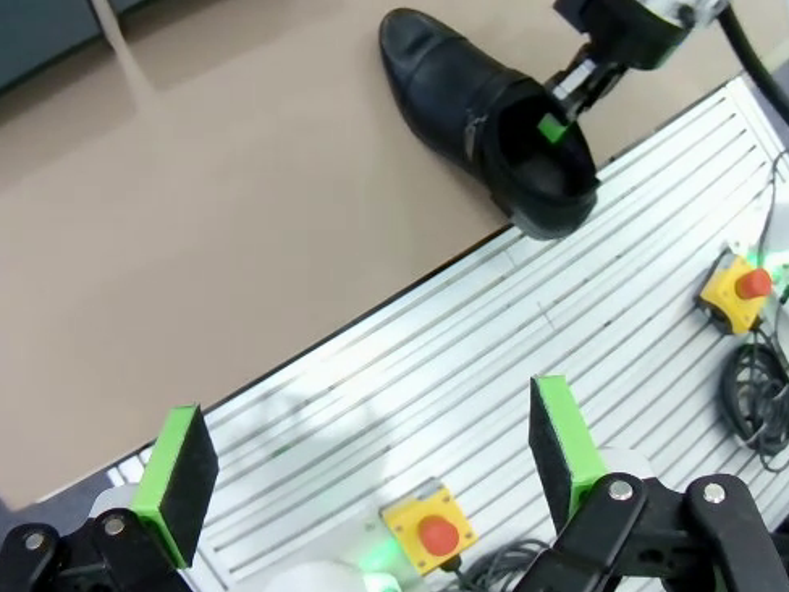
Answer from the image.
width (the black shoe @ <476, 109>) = 0.099 m.
